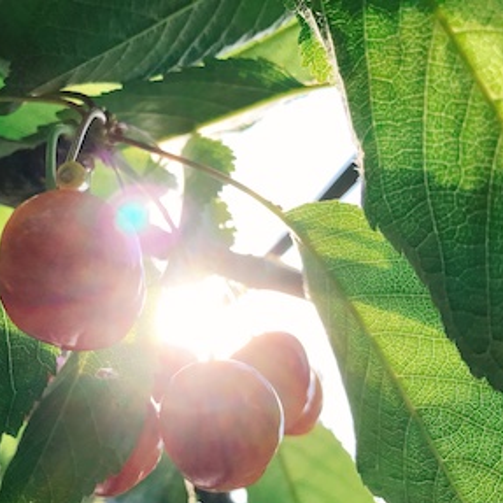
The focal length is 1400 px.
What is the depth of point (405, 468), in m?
0.207
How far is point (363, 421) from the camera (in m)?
0.209
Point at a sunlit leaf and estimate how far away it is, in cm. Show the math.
Pixel: (197, 95)
Opposite edges: (102, 106), (298, 81)
Apparent size = sqrt((298 - 102)**2 + (106 - 81)**2) = 198 px
Real size ~ 3.6 cm
Depth = focal length * real size / apparent size = 1400 * 3.6 / 198 = 25.5 cm
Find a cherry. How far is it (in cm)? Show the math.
Pixel: (69, 270)
Opposite edges: (32, 198), (107, 346)
Apparent size = sqrt((107 - 32)**2 + (346 - 198)**2) = 166 px
Real size ~ 2.3 cm
Depth = focal length * real size / apparent size = 1400 * 2.3 / 166 = 19.4 cm
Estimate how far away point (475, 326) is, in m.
0.168
